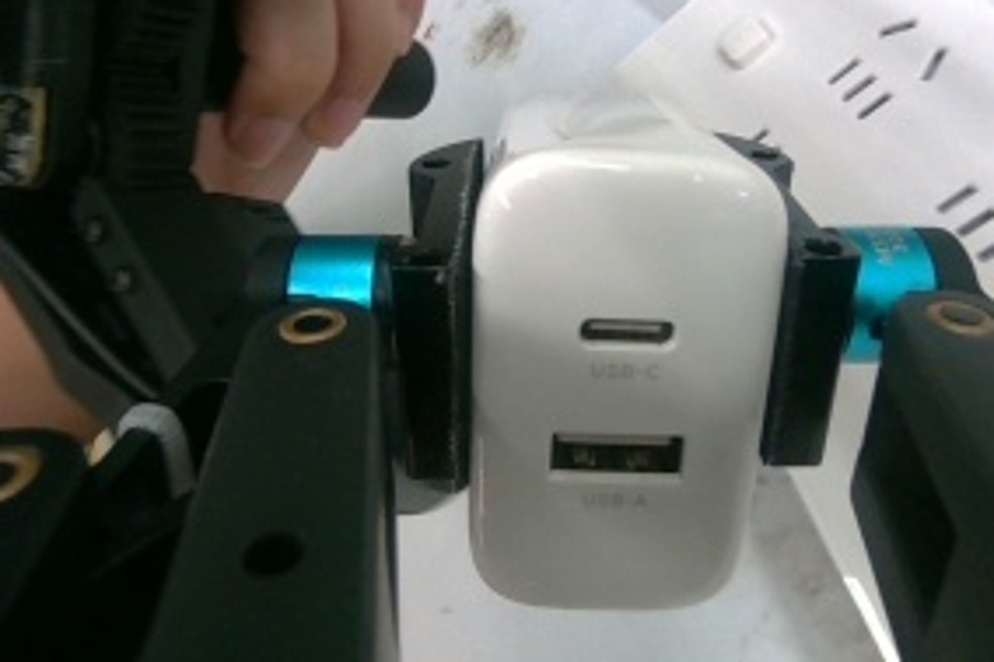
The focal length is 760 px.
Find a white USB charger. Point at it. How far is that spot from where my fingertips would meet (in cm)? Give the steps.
Where the fingertips would meet: pixel (591, 285), depth ≈ 11.2 cm
White USB charger: pixel (631, 222), depth ≈ 8.2 cm
Ahead = object depth − fingertip depth = 8.2 − 11.2 = -3.0 cm
Right of the fingertips ≈ 0.2 cm
Down from the fingertips ≈ -0.9 cm
Straight-line distance = √(ahead² + right² + down²) = √((-3.0)² + 0.2² + (-0.9)²) = 3.1 cm
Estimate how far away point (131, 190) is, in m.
0.130
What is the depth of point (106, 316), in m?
0.131
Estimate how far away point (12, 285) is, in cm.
13.5
